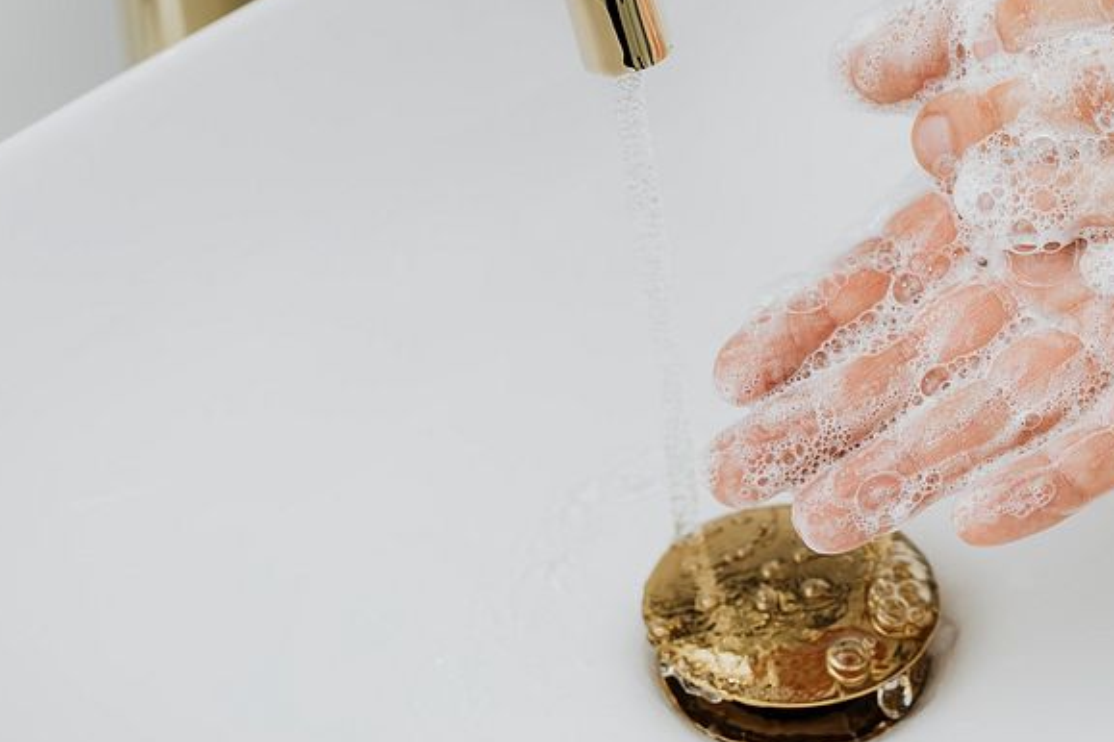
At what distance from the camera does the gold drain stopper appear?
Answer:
89.6 cm
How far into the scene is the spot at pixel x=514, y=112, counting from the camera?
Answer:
96.9 cm
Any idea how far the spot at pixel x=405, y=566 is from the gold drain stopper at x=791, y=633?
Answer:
9.0 cm
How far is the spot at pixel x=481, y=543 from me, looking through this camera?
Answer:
91.4 cm
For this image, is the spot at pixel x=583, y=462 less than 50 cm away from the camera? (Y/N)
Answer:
N
